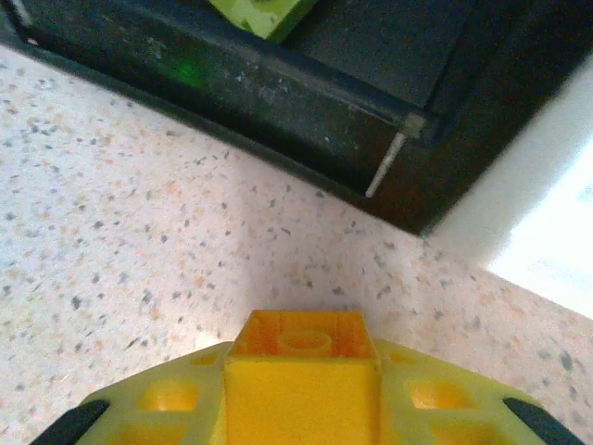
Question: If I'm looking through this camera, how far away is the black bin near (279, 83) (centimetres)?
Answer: 6.8 centimetres

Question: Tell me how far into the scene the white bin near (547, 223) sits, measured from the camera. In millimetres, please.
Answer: 60 millimetres

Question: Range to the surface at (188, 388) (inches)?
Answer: 2.8 inches

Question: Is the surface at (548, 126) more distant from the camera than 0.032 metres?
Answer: yes

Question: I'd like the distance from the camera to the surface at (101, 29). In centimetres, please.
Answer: 7.6 centimetres

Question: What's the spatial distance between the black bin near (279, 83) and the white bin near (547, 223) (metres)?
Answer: 0.053 metres

